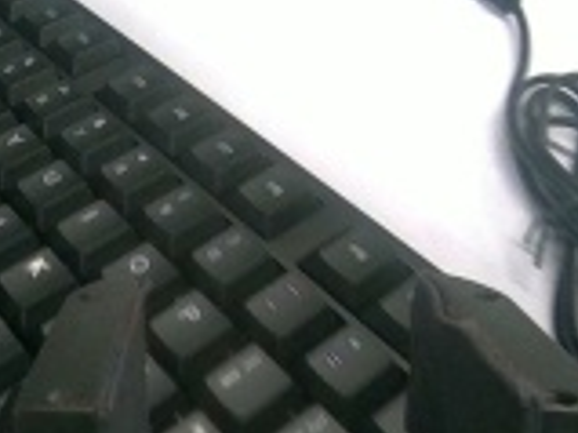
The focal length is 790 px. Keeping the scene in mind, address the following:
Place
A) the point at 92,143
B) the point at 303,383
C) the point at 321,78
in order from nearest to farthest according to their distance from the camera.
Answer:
the point at 303,383 → the point at 92,143 → the point at 321,78

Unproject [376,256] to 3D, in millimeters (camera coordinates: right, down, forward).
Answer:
(19, 9, 181)

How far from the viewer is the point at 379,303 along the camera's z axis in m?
0.17

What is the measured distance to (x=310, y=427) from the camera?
15.0 cm

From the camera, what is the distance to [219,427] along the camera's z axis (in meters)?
0.15

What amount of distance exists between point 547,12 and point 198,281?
7.46 inches

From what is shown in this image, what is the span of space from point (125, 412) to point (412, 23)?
23.9 cm

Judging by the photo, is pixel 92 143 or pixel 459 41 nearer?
pixel 92 143

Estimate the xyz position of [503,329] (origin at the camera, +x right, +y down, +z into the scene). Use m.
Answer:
(0.023, 0.012, 0.087)

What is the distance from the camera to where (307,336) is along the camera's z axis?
167mm

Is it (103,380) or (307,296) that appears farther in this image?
(307,296)

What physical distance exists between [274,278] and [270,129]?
0.262 ft

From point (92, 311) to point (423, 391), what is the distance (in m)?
0.04

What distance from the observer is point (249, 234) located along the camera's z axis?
190 millimetres

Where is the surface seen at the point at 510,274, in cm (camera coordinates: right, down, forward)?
(5.7, 1.6, 21.2)

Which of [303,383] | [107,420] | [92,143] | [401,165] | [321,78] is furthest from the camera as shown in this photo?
[321,78]

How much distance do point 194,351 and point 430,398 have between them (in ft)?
0.25

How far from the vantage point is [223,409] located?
15.2cm

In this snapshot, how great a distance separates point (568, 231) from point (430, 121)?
0.06 m

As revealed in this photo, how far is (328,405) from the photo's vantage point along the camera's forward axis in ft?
0.52

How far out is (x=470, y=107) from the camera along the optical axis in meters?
0.26

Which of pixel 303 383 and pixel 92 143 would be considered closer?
pixel 303 383

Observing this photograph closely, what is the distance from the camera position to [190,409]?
6.08 inches
